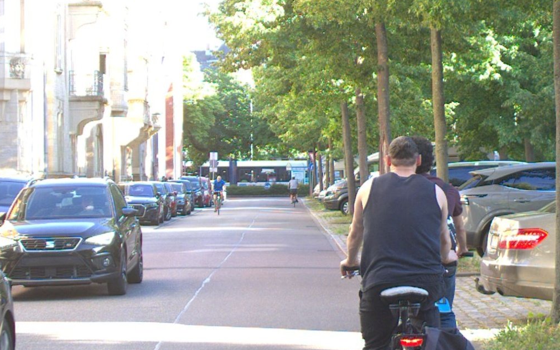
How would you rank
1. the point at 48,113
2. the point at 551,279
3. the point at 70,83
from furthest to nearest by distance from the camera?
the point at 70,83, the point at 48,113, the point at 551,279

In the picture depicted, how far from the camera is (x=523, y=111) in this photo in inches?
2392

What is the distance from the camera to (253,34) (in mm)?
39373

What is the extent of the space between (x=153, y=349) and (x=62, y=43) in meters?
49.4

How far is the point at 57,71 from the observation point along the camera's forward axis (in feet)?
211

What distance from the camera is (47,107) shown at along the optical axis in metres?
61.9

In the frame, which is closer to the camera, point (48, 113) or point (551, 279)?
point (551, 279)

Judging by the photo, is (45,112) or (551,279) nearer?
(551,279)

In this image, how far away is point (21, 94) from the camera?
5903 cm

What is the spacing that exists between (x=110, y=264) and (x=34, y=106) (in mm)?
35573

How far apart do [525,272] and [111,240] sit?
768 cm

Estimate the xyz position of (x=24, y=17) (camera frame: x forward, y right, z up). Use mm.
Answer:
(58845, -7926, 4835)

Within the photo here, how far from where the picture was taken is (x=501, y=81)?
58.9 m

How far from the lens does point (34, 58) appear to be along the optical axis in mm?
58941

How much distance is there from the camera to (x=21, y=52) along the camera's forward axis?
58.8 metres

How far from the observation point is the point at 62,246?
24.4 metres

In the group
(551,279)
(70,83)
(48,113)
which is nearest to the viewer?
(551,279)

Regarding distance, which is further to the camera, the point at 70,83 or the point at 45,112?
the point at 70,83

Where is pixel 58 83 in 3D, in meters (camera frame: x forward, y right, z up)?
(64.69, -7.55, 3.10)

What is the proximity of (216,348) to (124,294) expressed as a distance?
7.57m

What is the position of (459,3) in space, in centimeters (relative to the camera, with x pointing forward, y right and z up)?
(2566, 242, 230)

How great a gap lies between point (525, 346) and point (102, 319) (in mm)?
6578

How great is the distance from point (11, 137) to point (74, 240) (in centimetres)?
3536
